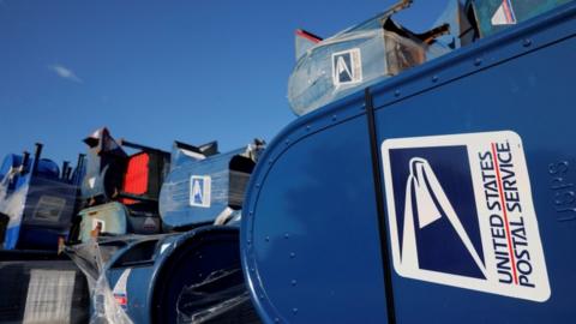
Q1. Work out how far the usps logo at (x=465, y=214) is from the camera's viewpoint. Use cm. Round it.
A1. About 84 cm from the camera.

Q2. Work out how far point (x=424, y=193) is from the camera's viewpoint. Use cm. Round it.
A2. About 88 cm from the camera.

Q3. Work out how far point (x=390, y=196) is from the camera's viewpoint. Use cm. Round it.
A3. About 92 cm from the camera.

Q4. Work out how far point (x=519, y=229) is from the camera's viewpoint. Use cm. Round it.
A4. About 80 cm from the camera.

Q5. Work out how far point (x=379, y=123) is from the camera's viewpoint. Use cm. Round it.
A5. About 96 cm from the camera.

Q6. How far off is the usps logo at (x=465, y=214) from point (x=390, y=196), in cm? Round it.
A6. About 14 cm apart.

